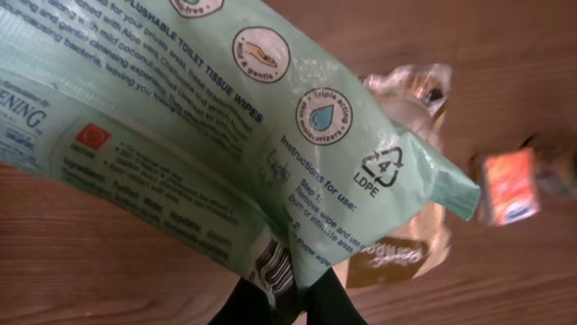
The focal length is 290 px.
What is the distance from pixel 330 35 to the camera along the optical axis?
0.305 meters

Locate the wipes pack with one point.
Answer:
[206,126]

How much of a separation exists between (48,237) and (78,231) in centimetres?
3.0

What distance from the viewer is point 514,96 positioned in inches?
13.01

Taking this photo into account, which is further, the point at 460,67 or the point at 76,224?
the point at 460,67

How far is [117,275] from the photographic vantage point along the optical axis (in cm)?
29.9

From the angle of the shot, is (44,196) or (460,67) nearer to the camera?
(44,196)

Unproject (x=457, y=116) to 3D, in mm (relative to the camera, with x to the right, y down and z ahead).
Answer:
(187, -52, 324)

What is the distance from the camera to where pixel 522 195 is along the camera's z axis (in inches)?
12.22

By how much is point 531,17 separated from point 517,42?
1.27 inches

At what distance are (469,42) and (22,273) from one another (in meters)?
0.525

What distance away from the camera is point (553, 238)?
0.349m

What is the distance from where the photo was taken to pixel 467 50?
12.64 inches

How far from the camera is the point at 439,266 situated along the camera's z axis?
1.103 ft

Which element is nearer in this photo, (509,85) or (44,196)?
(44,196)

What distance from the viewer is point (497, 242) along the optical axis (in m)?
0.341

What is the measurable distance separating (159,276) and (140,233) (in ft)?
0.163

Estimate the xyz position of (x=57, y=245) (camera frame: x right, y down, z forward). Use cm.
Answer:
(-23.3, 8.2, 29.0)
